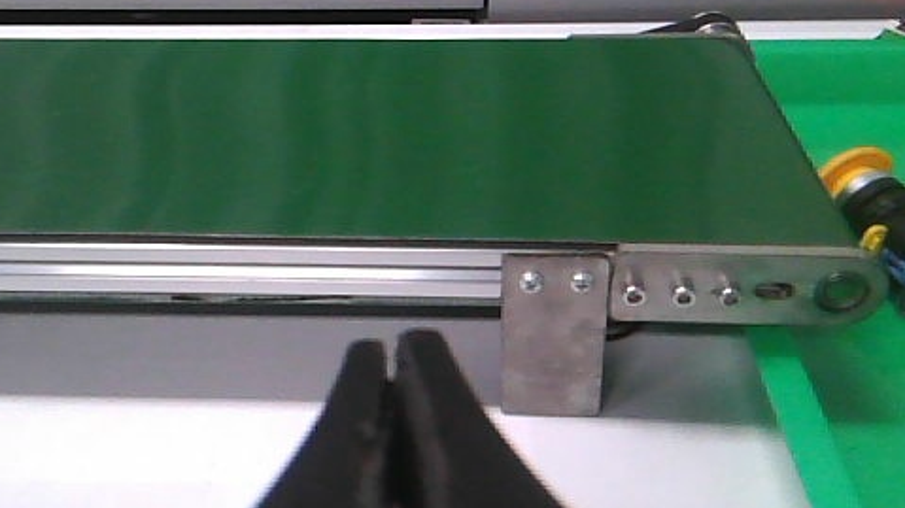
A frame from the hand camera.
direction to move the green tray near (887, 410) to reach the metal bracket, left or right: left
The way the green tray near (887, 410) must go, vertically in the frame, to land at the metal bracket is up.
